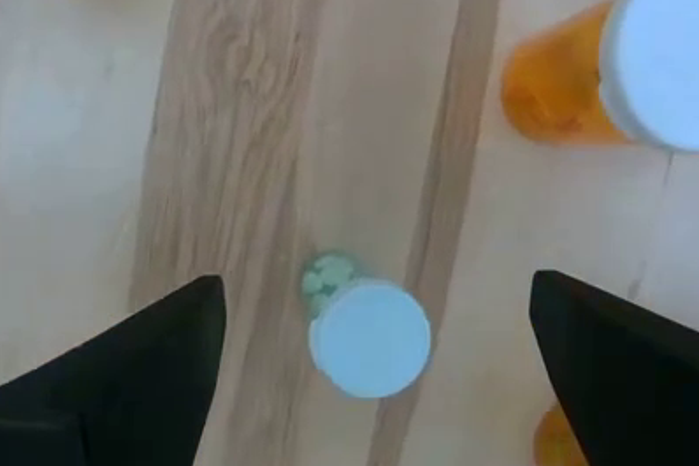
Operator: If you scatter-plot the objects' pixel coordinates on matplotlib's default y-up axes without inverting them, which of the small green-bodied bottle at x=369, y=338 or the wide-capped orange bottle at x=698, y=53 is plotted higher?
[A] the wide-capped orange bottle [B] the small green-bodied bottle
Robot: B
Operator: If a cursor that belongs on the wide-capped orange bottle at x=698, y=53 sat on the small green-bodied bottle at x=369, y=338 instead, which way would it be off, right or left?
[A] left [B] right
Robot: A
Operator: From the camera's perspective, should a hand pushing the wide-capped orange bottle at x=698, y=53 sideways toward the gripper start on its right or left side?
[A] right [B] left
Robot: A
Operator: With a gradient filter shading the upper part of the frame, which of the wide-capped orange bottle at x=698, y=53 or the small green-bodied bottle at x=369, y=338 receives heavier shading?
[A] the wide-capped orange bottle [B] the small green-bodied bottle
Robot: A
